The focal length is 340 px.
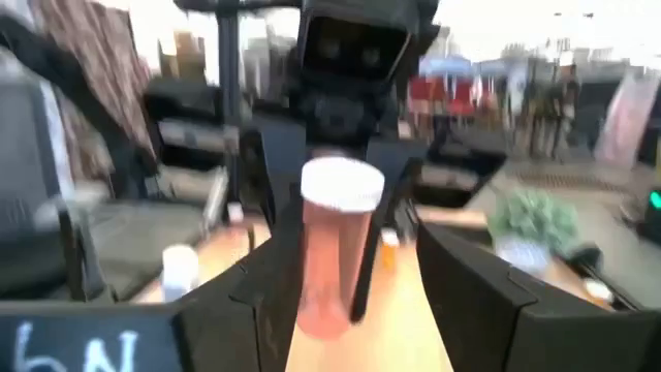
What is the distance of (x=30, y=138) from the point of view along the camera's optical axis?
1.046 meters

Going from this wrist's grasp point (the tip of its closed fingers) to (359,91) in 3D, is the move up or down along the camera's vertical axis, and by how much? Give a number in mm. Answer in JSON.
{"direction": "up", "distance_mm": 68}

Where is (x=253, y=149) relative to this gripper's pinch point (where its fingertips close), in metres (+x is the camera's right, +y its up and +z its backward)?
(-0.048, 0.036, -0.057)

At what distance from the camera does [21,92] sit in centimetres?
102.8

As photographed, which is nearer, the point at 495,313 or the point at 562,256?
the point at 495,313

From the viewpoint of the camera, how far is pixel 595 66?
329.4 cm

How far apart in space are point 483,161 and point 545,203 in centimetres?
49.8

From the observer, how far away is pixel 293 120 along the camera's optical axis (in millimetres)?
167

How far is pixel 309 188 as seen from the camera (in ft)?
0.342

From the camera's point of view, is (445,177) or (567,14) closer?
(445,177)

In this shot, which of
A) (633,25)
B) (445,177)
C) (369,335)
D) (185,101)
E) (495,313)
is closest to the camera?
(495,313)

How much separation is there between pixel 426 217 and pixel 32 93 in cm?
124.1

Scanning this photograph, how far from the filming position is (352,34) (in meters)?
0.155

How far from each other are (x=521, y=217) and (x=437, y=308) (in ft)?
1.908

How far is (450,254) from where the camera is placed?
8.3 centimetres

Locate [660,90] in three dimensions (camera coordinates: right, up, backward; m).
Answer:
(3.124, 0.878, -3.140)

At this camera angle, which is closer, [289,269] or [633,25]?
[289,269]

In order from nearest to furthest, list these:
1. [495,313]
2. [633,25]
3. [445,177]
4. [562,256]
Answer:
1. [495,313]
2. [445,177]
3. [562,256]
4. [633,25]

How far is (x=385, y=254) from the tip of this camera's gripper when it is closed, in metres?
0.518

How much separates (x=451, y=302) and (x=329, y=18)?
12.5 centimetres

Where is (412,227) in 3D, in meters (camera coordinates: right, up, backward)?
(0.187, -0.099, -0.753)

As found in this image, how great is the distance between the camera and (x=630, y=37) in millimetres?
3185

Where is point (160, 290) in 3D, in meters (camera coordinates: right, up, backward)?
(-0.258, -0.164, -0.511)

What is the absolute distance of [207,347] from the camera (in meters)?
0.042

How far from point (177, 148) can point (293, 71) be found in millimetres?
79

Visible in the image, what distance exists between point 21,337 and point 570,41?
4302 mm

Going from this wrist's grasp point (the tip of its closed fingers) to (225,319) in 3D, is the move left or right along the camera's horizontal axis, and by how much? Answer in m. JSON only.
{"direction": "left", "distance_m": 0.026}
